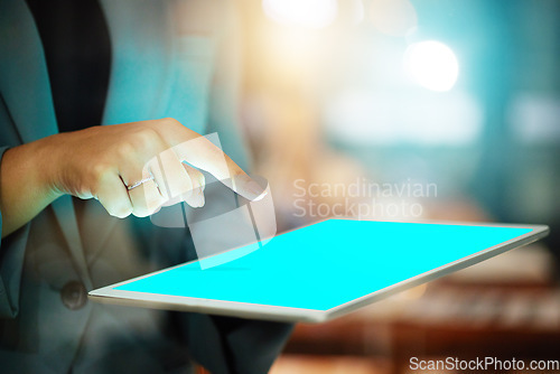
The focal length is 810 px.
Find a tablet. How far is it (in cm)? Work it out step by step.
Pixel: (322, 270)
Edge pixels: (90, 297), (547, 233)
Apparent span = sqrt((547 - 90)^2 + (297 - 233)^2) = 461 px
Real span: about 28.0 cm
Depth = focal length * real span / apparent span = 810 * 28.0 / 461 = 49.2 cm
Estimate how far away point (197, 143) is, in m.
0.510
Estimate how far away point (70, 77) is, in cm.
59.8
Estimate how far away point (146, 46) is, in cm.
62.3
